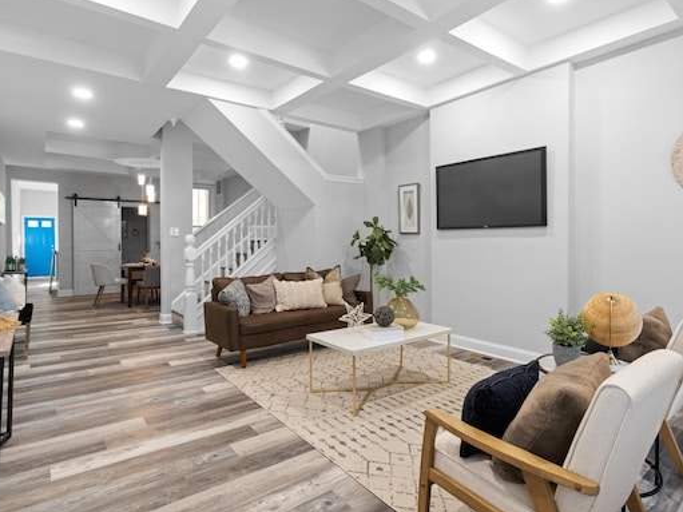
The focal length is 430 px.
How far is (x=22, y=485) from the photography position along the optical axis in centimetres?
214

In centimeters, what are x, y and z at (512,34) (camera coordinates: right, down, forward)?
(147, -190, 367)

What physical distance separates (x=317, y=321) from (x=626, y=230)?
292 centimetres

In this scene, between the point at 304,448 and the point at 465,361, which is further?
the point at 465,361

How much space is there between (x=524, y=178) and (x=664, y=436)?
8.37 ft

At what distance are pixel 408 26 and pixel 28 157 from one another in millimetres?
8128

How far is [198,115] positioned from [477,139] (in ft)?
10.6

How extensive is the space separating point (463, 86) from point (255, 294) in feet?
10.0

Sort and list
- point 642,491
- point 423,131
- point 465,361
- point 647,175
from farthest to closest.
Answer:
point 423,131 > point 465,361 > point 647,175 > point 642,491

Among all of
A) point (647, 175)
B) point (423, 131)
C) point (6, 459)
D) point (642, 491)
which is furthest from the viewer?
point (423, 131)

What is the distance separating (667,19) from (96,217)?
10.5 meters

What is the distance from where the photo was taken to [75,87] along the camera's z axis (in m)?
4.58

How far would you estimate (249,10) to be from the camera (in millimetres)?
3378

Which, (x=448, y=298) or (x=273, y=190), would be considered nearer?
(x=448, y=298)

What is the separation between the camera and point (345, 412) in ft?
9.74

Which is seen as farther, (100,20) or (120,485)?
(100,20)

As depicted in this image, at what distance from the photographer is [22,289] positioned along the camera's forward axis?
4741mm

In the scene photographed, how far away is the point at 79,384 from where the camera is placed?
3.65m

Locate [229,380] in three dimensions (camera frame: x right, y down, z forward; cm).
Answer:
(-95, 106, 369)

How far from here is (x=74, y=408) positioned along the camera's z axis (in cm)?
313

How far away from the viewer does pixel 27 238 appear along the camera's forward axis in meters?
13.8

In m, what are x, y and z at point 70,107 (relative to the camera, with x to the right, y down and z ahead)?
(-3.17, -1.73, 5.27)

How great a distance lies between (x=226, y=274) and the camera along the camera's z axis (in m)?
6.03
